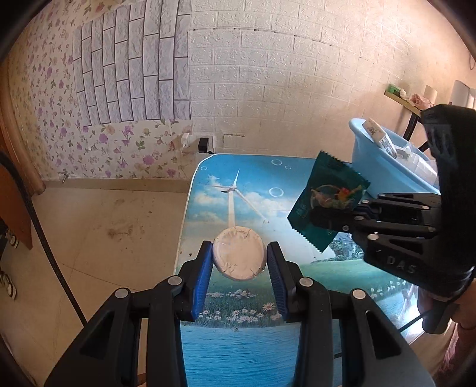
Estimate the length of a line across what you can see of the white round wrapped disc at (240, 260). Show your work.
Physical span ≈ 3.7 cm
Edge pixels: (237, 225), (242, 281)
Span in the image = sqrt((242 - 237)^2 + (281 - 225)^2) = 56 px
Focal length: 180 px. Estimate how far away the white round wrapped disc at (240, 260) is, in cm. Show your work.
Distance from the camera = focal length * physical span / span in the image = 180 * 3.7 / 56 = 11.9 cm
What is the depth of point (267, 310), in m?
0.140
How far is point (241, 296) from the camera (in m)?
0.149
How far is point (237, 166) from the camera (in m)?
0.298
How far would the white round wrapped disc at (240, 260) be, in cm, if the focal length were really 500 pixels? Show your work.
Distance from the camera = focal length * physical span / span in the image = 500 * 3.7 / 56 = 33.0 cm
